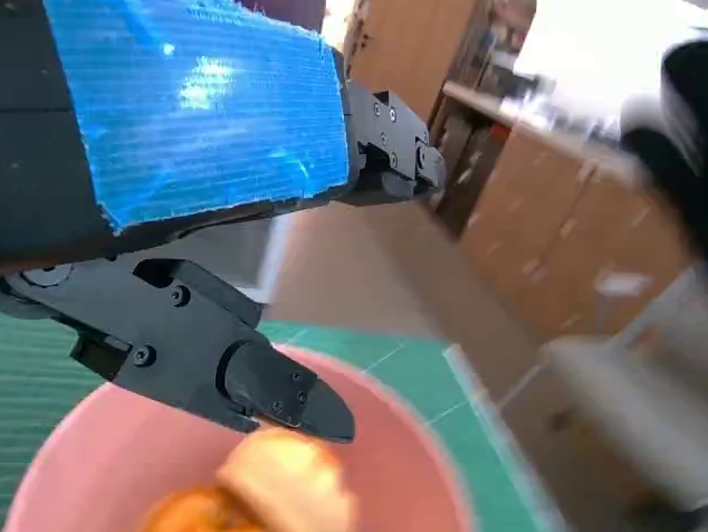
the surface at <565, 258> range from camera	2.05 m
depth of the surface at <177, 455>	0.25 m
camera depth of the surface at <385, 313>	1.97 m
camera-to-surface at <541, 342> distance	2.14 m
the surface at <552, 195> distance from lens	2.18 m
